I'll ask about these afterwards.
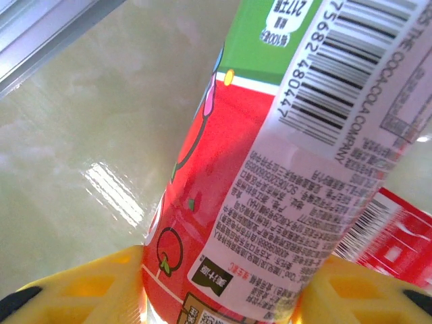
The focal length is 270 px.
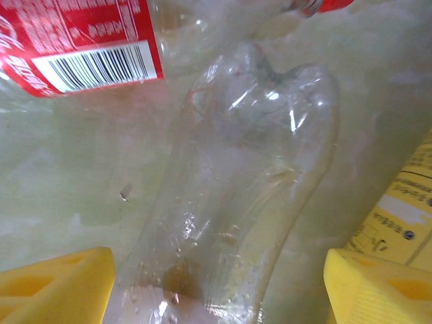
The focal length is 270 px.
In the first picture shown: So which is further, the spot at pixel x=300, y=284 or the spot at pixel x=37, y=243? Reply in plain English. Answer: Of the spot at pixel x=300, y=284 and the spot at pixel x=37, y=243, the one sitting further away is the spot at pixel x=37, y=243.
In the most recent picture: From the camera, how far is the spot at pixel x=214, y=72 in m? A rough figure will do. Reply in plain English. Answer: In camera coordinates, the spot at pixel x=214, y=72 has a depth of 0.13m.
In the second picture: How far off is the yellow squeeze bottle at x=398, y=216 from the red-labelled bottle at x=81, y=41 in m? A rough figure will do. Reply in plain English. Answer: The segment joining the red-labelled bottle at x=81, y=41 and the yellow squeeze bottle at x=398, y=216 has a length of 0.13m.
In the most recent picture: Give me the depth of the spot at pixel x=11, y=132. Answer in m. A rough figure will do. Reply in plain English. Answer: Along the camera's viewing axis, the spot at pixel x=11, y=132 is 0.12m out.
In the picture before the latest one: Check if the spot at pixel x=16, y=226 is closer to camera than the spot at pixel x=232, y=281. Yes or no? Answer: No.
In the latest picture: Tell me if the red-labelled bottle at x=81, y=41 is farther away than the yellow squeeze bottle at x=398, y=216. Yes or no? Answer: No.
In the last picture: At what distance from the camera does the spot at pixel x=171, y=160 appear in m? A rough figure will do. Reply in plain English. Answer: Measured from the camera, the spot at pixel x=171, y=160 is 0.13m away.
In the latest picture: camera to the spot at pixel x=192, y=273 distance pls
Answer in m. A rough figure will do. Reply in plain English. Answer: The estimated depth of the spot at pixel x=192, y=273 from the camera is 0.14m.
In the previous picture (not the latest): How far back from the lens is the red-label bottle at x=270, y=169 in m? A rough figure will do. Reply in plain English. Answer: The distance between the lens and the red-label bottle at x=270, y=169 is 0.05m.
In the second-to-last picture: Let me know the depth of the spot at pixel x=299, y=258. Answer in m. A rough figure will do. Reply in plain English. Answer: In camera coordinates, the spot at pixel x=299, y=258 has a depth of 0.06m.
